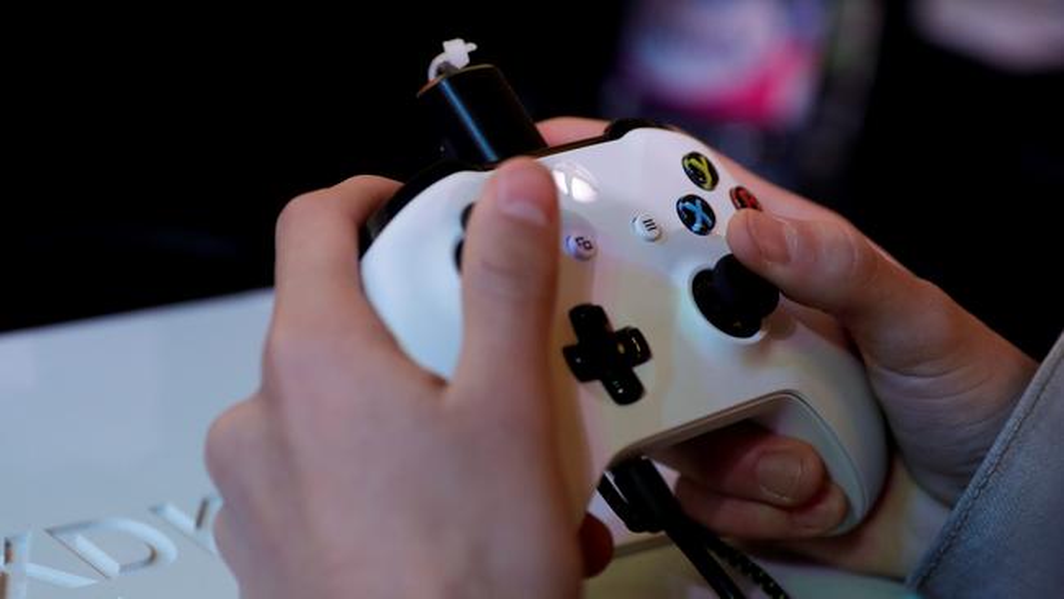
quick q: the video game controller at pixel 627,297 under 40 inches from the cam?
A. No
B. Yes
B
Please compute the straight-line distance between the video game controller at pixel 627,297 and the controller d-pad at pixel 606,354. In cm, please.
1.9 centimetres.
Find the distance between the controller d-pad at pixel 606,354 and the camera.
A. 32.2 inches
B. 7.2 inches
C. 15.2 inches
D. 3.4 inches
C
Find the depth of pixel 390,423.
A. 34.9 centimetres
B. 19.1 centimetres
A
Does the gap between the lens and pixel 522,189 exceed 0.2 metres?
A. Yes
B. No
A
